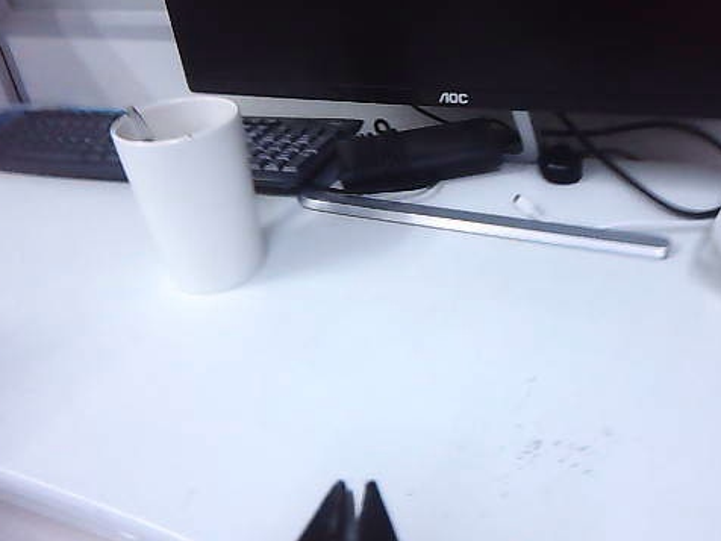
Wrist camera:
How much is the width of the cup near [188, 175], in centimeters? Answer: Roughly 8 centimeters.
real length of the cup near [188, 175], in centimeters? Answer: Best guess, 14 centimeters.
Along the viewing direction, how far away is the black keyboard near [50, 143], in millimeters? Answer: Around 731 millimeters.
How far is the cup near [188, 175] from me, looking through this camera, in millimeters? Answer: Maybe 448 millimeters.
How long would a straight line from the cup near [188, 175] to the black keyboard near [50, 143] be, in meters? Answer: 0.37 meters
